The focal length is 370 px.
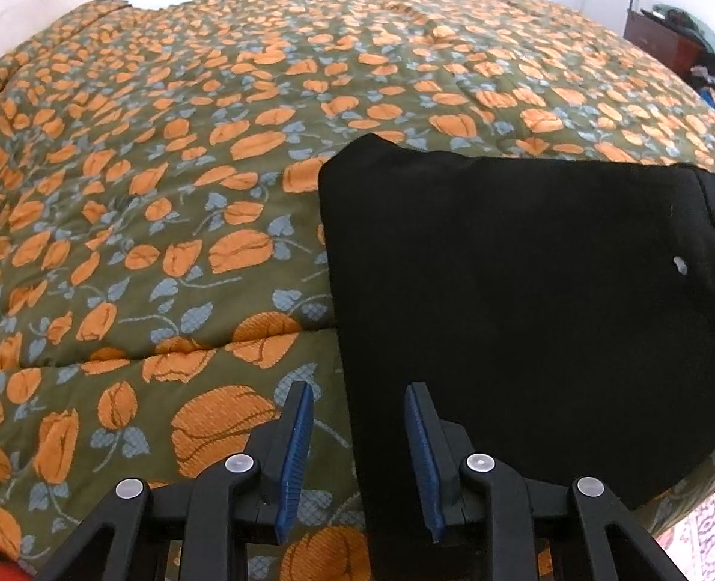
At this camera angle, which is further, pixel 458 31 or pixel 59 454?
pixel 458 31

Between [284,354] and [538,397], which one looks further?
[284,354]

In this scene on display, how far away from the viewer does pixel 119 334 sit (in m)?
0.201

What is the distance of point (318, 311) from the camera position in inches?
8.18

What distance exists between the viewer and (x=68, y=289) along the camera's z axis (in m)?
0.232

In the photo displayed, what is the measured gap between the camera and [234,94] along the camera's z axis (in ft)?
1.367

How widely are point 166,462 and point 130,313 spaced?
0.107 metres

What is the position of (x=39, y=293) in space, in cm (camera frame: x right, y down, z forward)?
(-27.4, 0.1, 23.2)

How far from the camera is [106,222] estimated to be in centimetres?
29.2

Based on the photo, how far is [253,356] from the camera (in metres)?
0.190

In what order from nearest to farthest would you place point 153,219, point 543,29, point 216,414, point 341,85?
point 216,414
point 153,219
point 341,85
point 543,29

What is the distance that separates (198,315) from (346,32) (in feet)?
1.960

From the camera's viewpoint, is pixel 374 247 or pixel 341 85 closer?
pixel 374 247

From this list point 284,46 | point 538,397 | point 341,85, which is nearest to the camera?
point 538,397

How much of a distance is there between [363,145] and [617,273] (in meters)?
0.187

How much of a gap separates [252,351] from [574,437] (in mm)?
164

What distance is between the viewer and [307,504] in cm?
14.7

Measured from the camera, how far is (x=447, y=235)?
189 millimetres

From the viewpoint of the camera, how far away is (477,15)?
64.8 centimetres

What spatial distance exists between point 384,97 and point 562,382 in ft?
1.162

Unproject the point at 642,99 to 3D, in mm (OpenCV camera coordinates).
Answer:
(464, -313, 406)

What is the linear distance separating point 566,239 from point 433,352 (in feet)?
0.327

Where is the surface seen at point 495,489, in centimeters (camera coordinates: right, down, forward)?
(2.8, 4.1, 6.4)
